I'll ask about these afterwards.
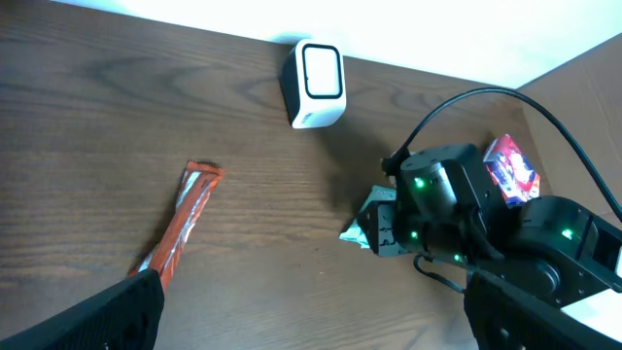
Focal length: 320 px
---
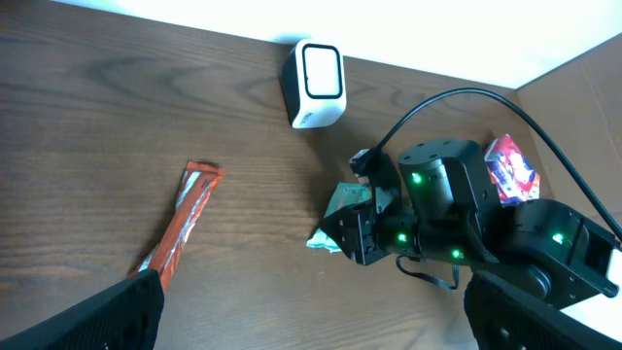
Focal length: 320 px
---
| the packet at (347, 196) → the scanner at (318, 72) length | 19.7 centimeters |
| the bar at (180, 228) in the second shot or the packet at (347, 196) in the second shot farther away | The packet |
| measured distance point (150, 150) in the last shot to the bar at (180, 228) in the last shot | 12.1 centimeters |
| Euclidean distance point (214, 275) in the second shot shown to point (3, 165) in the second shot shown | 25.8 centimeters |
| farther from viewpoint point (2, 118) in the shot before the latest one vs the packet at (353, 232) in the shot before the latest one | The packet at (353, 232) in the shot before the latest one |
